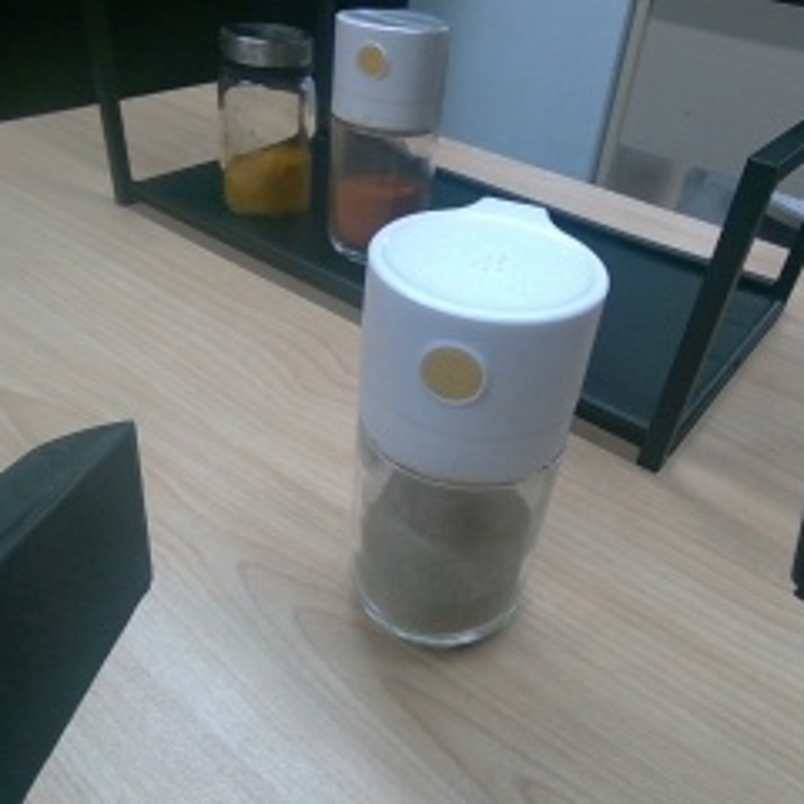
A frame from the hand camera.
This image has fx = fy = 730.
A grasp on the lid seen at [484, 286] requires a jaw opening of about 5.9cm.
